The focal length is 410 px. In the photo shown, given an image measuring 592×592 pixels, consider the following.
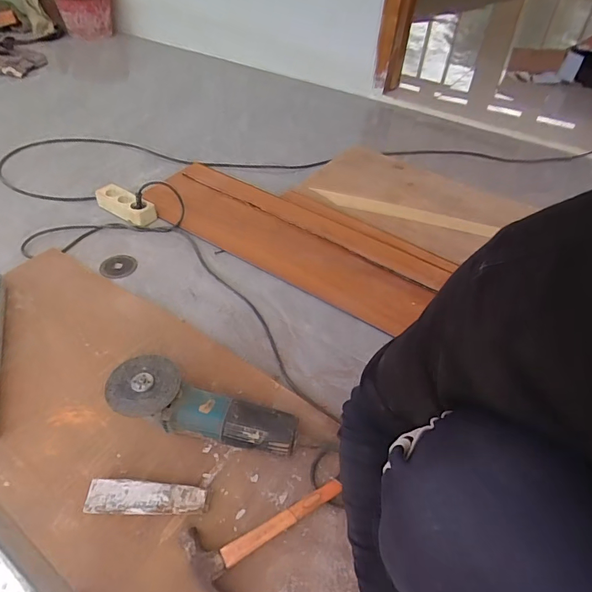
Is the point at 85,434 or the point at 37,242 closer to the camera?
the point at 85,434

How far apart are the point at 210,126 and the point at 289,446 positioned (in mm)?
1206

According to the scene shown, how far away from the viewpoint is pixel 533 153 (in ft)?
4.594

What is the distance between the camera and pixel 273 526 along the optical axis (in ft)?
1.714

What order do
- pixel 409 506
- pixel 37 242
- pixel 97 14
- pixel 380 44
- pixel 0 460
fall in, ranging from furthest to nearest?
pixel 97 14, pixel 380 44, pixel 37 242, pixel 0 460, pixel 409 506

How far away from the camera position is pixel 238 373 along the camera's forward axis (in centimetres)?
69.8

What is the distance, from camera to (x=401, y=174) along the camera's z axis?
1189 mm

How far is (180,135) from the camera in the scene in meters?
1.434

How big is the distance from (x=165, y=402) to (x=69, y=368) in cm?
23.3

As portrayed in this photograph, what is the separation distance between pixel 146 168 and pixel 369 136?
73.0 cm

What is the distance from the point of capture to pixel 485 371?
0.211 meters

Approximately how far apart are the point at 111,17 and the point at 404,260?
6.957ft

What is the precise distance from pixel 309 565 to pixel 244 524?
9.5cm

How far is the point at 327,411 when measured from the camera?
0.665 meters

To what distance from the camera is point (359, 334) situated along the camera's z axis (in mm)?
792

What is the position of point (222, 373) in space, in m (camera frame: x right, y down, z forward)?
(-0.123, 0.129, 0.694)

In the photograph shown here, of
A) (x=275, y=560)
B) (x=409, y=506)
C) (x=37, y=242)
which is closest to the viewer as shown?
(x=409, y=506)

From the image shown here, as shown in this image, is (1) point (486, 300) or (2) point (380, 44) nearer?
(1) point (486, 300)

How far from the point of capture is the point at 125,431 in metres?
0.615

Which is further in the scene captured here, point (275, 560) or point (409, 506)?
point (275, 560)

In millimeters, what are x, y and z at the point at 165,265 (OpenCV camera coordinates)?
(-287, -66, 910)

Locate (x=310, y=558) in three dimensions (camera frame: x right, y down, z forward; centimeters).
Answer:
(1.8, 32.8, 51.8)

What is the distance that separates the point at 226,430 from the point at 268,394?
4.73 inches
